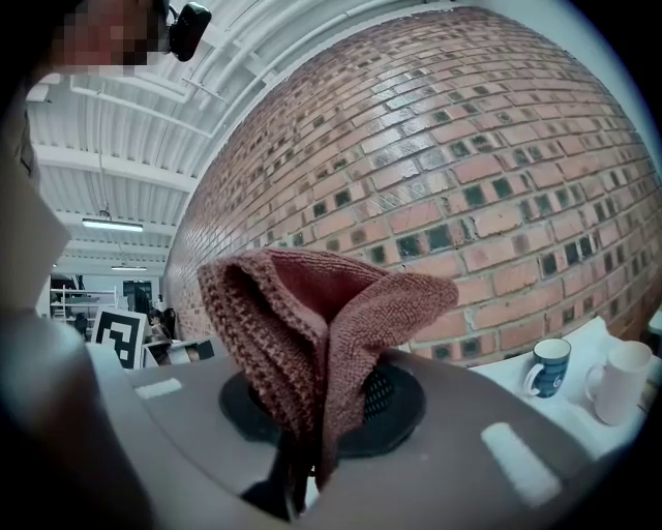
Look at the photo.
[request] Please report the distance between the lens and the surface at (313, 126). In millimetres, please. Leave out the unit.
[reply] 485
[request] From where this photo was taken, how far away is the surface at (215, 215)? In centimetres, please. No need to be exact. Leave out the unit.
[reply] 91
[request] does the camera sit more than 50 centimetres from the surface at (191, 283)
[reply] yes
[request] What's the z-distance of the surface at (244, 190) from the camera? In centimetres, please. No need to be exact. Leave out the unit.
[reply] 71
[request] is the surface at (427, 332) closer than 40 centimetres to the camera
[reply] yes
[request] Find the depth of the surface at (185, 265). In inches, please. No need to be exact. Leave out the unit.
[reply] 56
